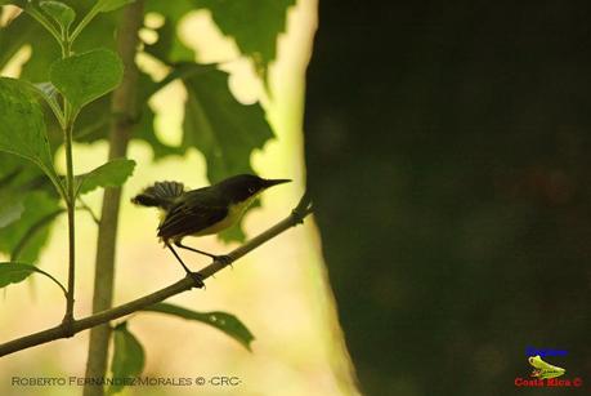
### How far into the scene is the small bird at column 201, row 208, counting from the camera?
92.5 centimetres

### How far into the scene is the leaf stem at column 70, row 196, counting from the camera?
82.4 centimetres

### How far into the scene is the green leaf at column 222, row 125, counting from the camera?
113.5 centimetres

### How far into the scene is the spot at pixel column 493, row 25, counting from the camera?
84.0 centimetres

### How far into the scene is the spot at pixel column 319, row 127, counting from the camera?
86.2 centimetres

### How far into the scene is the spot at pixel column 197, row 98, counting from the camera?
114.3 centimetres

